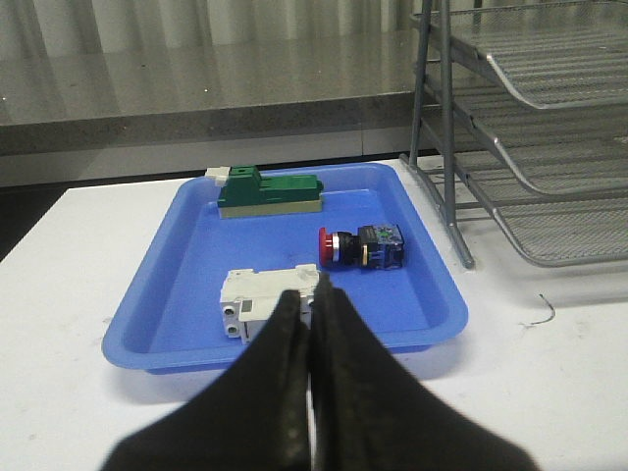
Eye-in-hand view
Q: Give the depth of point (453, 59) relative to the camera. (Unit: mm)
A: About 457 mm.
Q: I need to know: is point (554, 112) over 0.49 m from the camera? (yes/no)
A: No.
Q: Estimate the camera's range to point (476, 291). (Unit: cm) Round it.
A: About 41 cm.
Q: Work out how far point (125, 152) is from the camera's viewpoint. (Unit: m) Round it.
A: About 0.67 m.
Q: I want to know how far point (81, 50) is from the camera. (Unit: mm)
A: About 1231 mm.
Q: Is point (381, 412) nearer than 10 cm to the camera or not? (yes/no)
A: Yes.
